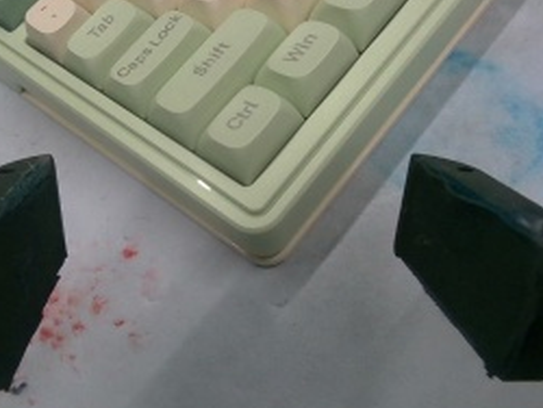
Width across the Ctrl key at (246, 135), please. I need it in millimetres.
22 mm wide.
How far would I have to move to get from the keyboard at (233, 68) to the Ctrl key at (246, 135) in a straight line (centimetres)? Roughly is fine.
Roughly 2 cm.
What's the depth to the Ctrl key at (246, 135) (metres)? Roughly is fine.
The camera is 0.11 m from the Ctrl key at (246, 135).
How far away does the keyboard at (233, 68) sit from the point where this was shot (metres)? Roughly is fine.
0.12 m, roughly.
